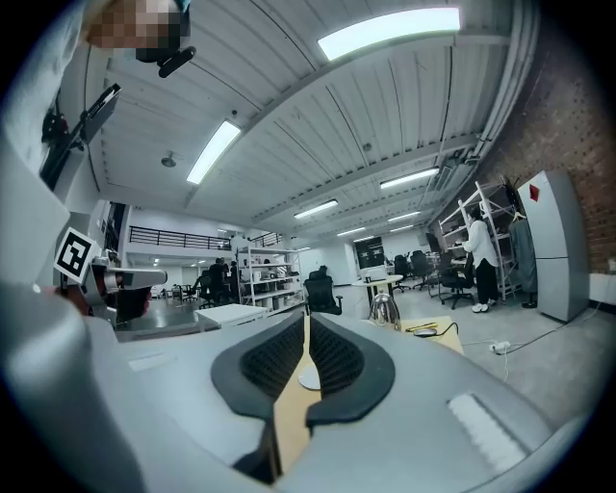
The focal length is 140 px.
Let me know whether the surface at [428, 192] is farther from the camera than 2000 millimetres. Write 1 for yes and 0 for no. 1
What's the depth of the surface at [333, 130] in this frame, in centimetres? Looks like 166.0 centimetres.
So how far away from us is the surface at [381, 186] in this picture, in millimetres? The depth is 2563 millimetres.
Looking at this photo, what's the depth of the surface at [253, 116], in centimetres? 129.7 centimetres, roughly.
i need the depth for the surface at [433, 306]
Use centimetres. Looks like 211.9 centimetres.
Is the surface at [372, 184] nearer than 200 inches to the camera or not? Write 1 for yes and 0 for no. 1
